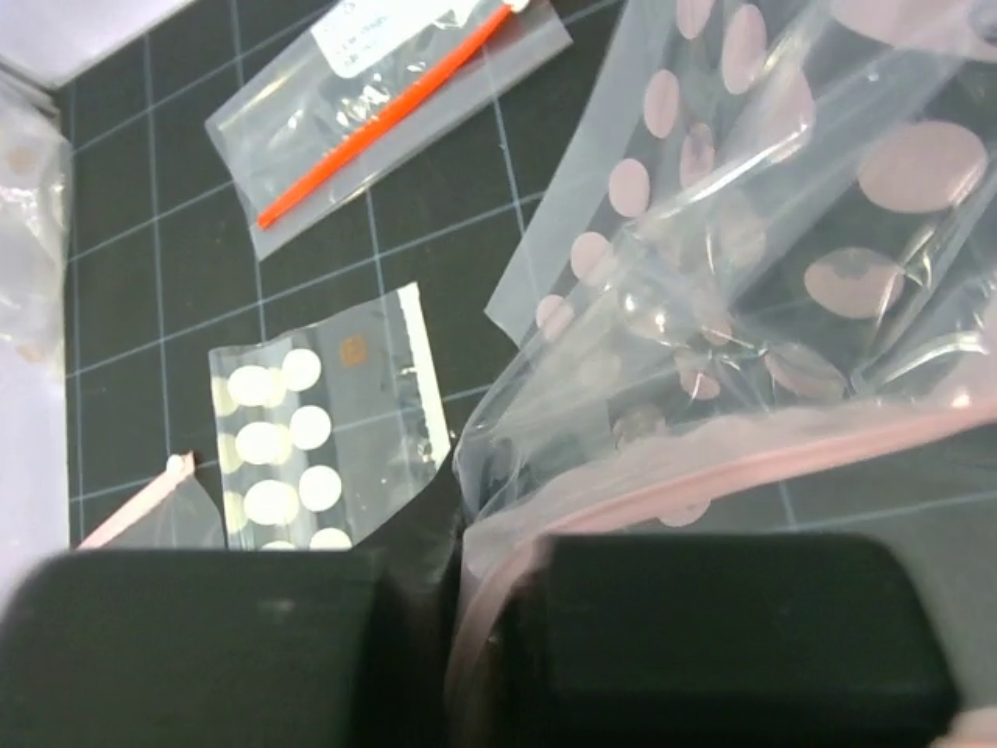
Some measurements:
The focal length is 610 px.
Give the straight-line distance between the orange stick seen at (438, 77) and the tool tip. In centimeters, please. A rough figure will do. Format: JSON
Answer:
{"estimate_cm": 34}
